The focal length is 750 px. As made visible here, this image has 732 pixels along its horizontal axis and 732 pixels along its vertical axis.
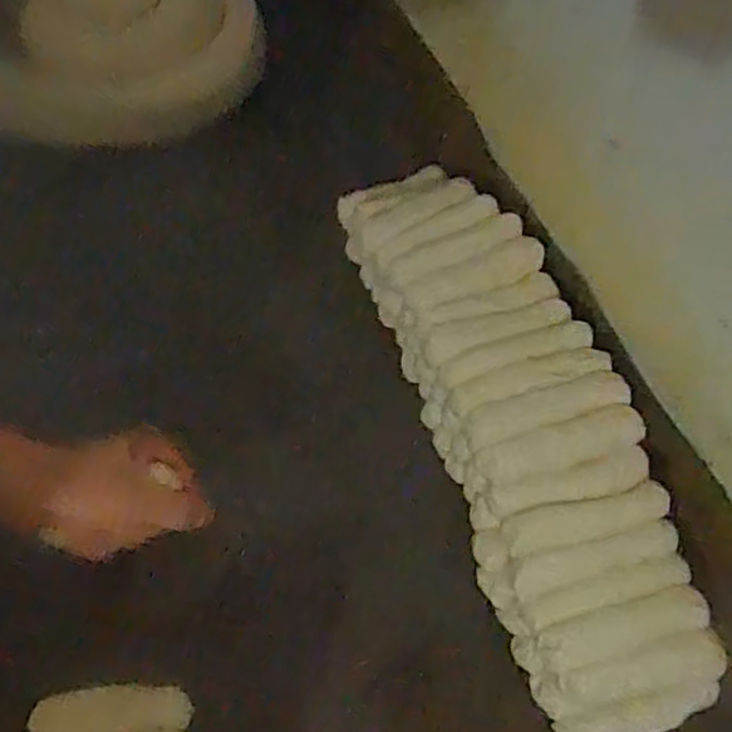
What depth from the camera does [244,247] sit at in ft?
2.60

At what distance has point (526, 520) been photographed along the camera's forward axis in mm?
522

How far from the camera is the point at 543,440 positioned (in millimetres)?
543

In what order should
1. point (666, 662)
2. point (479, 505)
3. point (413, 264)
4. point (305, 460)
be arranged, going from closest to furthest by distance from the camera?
point (666, 662)
point (479, 505)
point (413, 264)
point (305, 460)

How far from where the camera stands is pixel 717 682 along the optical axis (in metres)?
0.52

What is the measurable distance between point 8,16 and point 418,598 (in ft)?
2.13

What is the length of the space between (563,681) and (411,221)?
392 mm

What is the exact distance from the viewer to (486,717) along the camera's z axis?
1.807 feet

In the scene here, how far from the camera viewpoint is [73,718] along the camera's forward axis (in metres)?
0.47

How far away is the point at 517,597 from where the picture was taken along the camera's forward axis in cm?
51.9

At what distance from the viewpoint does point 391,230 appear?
2.185ft

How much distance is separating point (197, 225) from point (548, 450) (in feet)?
1.43

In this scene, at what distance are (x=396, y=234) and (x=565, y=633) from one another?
0.35 m

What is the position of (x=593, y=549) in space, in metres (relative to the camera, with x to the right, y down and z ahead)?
(0.159, 0.128, 0.524)

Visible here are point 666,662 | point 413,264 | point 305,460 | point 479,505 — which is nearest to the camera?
point 666,662

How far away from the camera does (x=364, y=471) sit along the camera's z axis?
2.300 feet

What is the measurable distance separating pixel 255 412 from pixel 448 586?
0.25 meters

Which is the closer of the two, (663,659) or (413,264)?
(663,659)

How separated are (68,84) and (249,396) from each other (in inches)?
13.98

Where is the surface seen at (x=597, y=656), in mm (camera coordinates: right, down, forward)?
(155, 194, 500)

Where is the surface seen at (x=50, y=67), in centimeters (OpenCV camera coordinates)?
(-30.6, -29.0, 72.5)

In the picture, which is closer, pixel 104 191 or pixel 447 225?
pixel 447 225

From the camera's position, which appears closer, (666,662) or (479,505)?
(666,662)
